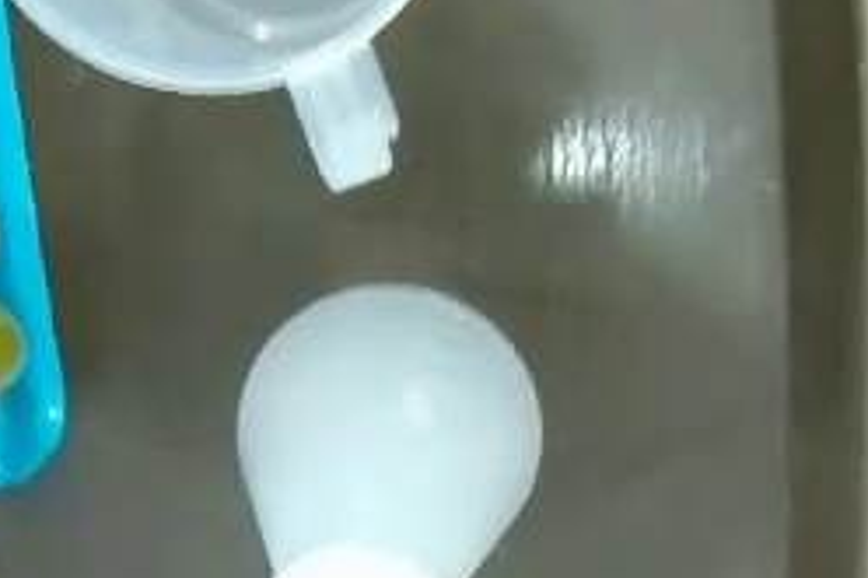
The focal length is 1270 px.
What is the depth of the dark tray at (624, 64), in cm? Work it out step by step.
Actual span ~ 22.5 cm
Opposite edges: (43, 208), (862, 208)
Span in pixels = 862 - 43 = 819 px
Distance = focal length * actual span / span in pixels = 1270 * 22.5 / 819 = 34.9 cm
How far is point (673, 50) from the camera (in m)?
0.319
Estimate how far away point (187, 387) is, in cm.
36.7
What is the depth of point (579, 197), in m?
0.334
